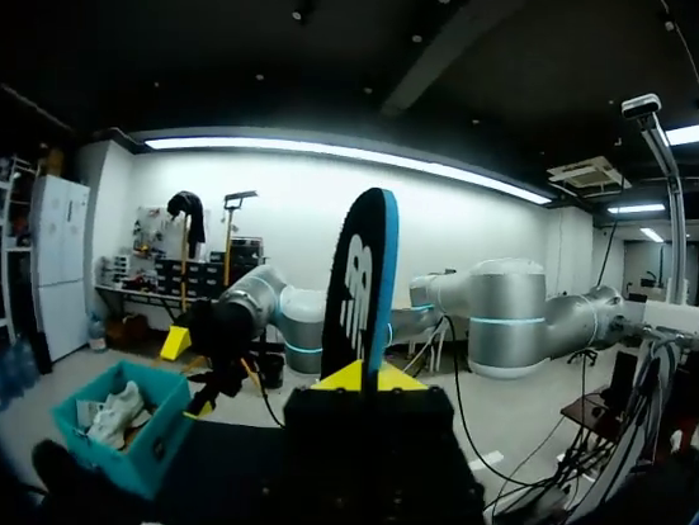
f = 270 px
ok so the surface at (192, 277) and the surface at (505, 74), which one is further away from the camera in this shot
the surface at (192, 277)

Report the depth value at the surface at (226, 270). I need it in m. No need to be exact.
2.3 meters

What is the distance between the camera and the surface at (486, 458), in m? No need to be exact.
1.3 meters

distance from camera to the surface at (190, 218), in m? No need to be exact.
2.3 meters

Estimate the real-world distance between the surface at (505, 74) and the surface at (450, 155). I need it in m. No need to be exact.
1.4 meters

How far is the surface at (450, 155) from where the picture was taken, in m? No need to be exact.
3.1 meters

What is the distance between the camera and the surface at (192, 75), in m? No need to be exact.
2.2 meters

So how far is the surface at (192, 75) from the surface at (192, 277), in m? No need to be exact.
2.4 meters

